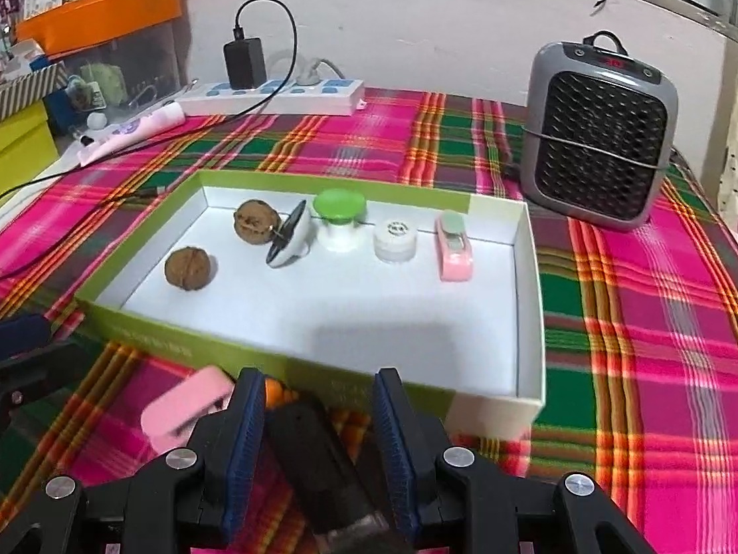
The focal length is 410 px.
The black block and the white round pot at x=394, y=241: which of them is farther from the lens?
The white round pot
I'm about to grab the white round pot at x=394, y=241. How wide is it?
2.6 centimetres
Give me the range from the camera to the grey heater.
22.3 centimetres
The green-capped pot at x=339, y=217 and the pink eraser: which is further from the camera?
The green-capped pot
